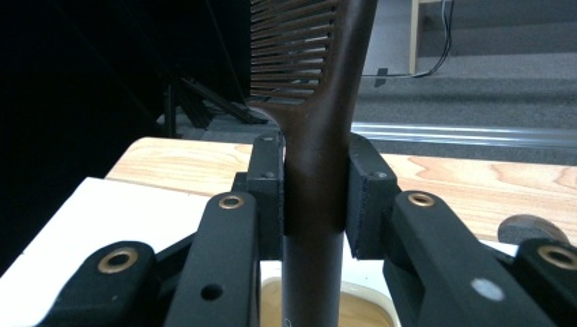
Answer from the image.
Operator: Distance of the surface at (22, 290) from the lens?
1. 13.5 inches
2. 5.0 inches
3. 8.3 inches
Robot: 1. 13.5 inches
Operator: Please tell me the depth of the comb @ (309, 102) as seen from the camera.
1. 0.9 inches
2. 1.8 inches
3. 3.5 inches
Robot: 3. 3.5 inches
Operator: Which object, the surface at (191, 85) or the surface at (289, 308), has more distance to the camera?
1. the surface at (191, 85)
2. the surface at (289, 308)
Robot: 1. the surface at (191, 85)
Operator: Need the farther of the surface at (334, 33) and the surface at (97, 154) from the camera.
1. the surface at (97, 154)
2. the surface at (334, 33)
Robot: 1. the surface at (97, 154)
